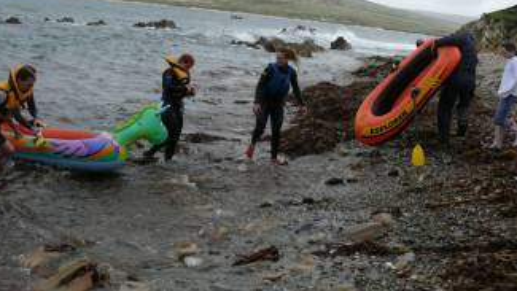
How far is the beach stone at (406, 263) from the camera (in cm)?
709.8
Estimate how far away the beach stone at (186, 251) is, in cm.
817.6
